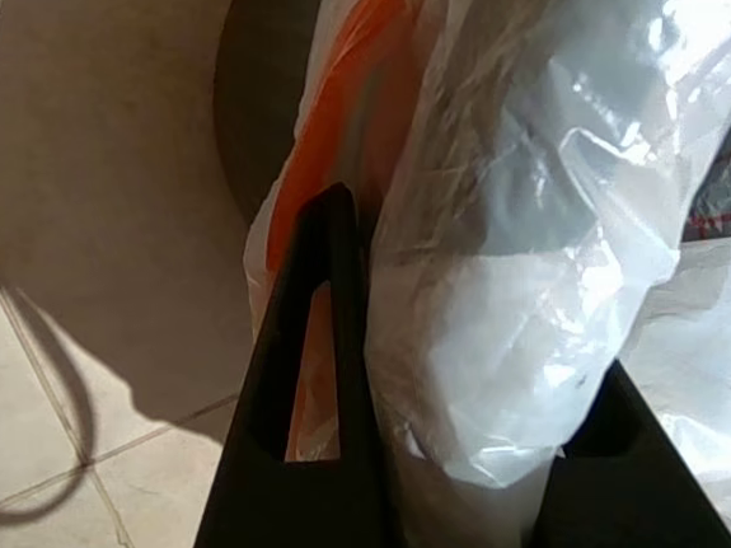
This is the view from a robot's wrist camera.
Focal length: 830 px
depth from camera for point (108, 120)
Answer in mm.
308 mm from the camera.
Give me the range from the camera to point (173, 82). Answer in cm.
It's about 31.3 cm away.
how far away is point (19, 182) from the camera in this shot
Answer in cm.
Around 30.2 cm.
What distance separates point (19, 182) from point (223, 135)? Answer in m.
Best guess: 0.078 m.
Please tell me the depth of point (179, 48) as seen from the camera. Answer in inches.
About 12.2 in.
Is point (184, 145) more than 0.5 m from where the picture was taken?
no
